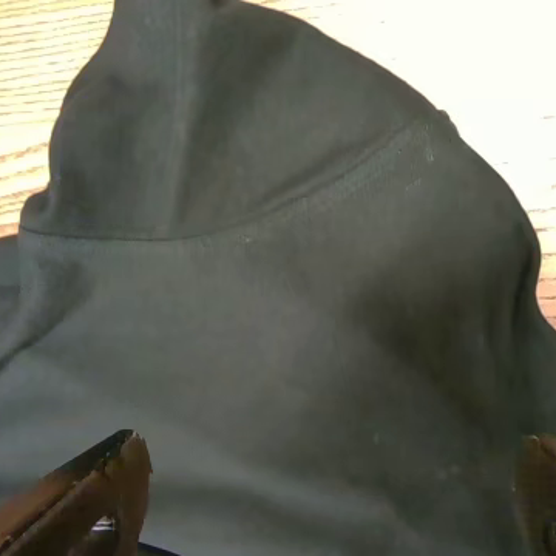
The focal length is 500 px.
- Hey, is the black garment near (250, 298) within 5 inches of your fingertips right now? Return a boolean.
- False
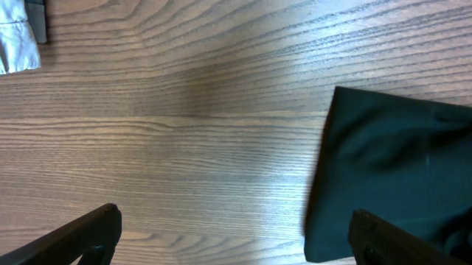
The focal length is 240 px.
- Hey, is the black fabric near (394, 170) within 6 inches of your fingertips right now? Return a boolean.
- False
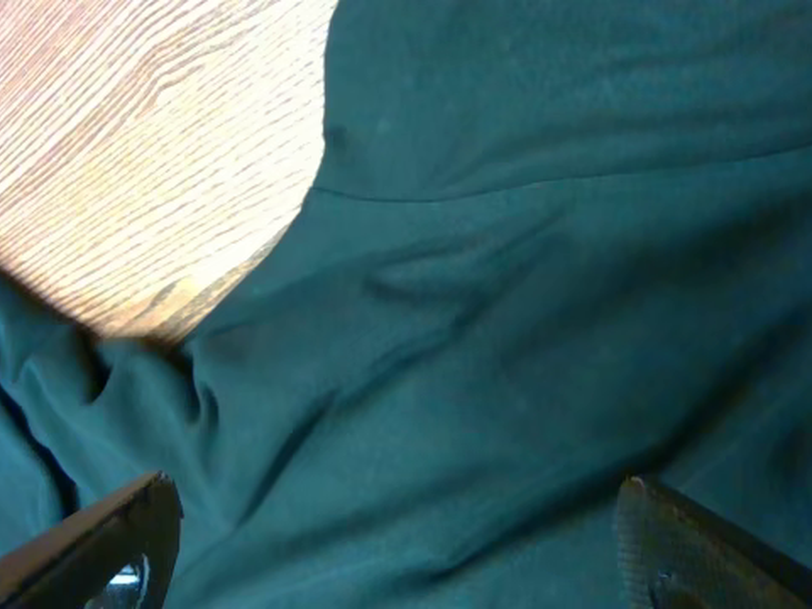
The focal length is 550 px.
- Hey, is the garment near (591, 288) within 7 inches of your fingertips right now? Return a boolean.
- True
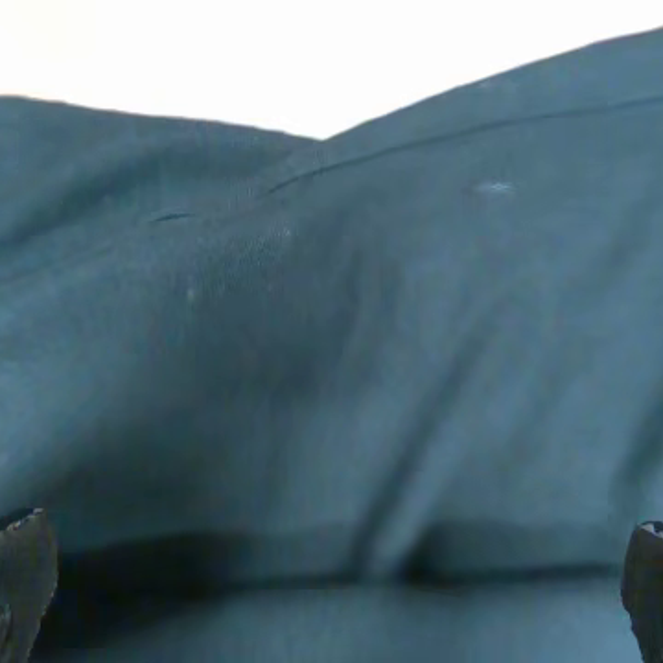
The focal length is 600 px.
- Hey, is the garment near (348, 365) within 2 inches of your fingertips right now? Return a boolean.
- False
